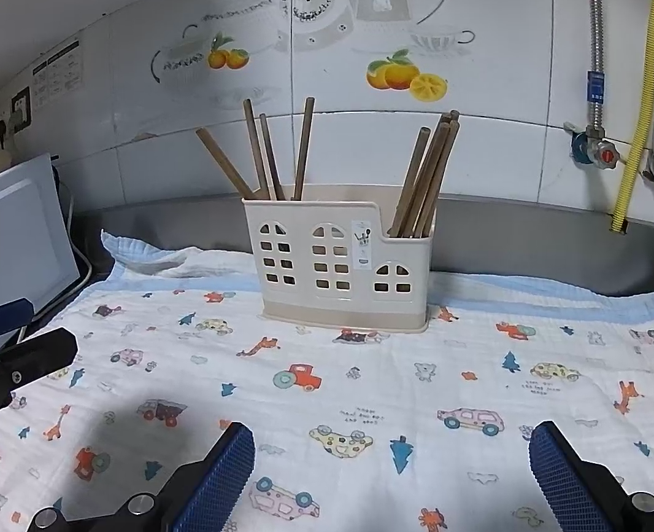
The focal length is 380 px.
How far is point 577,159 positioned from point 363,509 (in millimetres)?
469

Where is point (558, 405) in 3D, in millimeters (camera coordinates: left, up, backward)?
(-201, -118, -269)

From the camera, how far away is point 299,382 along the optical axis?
1.101 feet

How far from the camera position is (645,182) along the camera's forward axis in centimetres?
38.1

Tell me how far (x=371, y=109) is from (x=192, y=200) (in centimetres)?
28.9

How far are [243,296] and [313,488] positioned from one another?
301 mm

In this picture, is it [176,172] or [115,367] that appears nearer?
[115,367]

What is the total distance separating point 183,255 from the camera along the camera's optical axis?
563 mm

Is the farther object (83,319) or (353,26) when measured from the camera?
(83,319)

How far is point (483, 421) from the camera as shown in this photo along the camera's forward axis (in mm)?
270

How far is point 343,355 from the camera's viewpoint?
1.201 ft

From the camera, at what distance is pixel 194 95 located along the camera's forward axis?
19.64 inches

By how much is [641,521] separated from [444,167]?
265 mm

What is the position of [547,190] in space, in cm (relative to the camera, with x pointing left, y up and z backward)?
(-28.6, 11.0, -43.5)

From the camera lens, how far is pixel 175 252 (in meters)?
0.565

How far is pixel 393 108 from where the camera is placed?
448 millimetres

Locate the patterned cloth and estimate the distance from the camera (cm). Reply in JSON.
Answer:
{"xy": [390, 397], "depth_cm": 30.6}

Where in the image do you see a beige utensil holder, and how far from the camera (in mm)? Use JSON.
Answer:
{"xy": [338, 259], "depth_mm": 375}

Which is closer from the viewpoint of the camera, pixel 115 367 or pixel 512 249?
pixel 115 367
